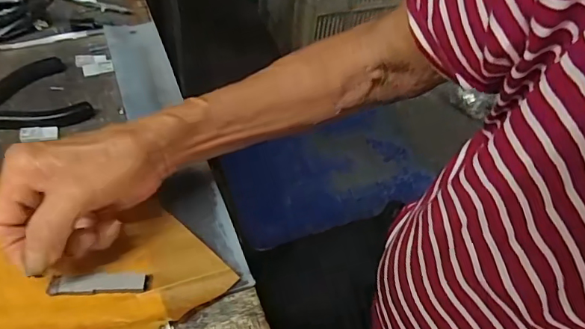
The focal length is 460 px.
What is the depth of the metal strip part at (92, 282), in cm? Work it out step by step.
Endpoints: (48, 284), (150, 281)
Actual size ≈ 6.7 cm
Size in pixels = √((150 - 48)² + (284 - 281)²) = 102 px
Distance = focal length · actual size / size in pixels = 460 · 6.7 / 102 = 30.2 cm
